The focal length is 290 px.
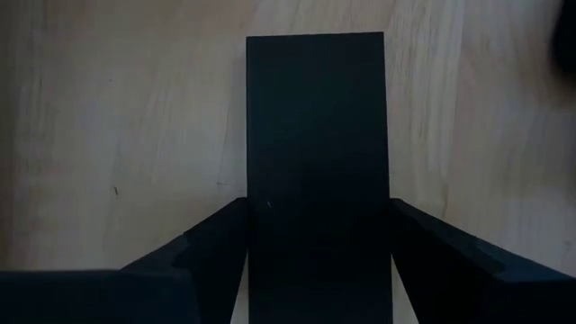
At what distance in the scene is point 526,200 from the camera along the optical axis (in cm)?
9.6

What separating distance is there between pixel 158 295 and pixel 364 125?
0.073 m

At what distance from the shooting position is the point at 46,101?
4.06 inches

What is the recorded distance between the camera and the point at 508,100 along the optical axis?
9.5cm

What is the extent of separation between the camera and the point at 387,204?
0.308ft

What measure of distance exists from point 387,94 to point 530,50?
48mm

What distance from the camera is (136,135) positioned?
0.334 ft

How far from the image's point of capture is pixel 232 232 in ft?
0.273

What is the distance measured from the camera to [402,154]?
0.320 ft

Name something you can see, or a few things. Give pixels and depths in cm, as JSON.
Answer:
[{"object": "flat black plate", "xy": [314, 135], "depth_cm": 9.4}]

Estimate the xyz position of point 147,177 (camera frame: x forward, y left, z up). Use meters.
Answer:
(0.102, 0.050, -0.005)

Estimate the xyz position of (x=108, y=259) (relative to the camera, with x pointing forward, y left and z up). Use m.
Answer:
(0.104, 0.065, -0.035)

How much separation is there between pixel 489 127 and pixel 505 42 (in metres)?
0.028

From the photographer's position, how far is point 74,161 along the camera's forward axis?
103 mm
